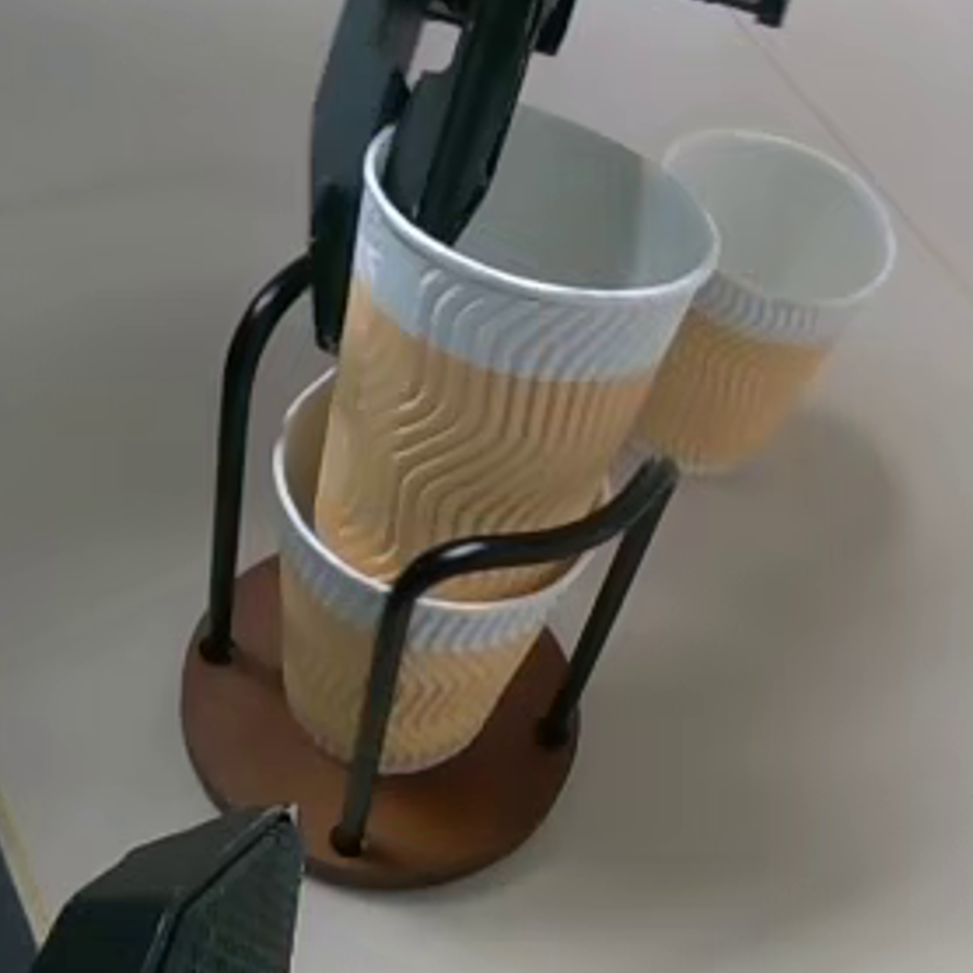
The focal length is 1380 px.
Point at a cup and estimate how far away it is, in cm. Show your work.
Position in the image: (806, 243)
Endpoints: (752, 453), (788, 140)
Span in the image = √((788 − 752)² + (453 − 140)²) = 315 px
Physical span ≈ 9.3 cm
Depth = focal length × physical span ÷ span in the image = 1380 × 9.3 ÷ 315 = 40.7 cm
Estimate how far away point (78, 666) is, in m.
0.348
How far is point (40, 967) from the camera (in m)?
0.075
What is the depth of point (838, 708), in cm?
40.0
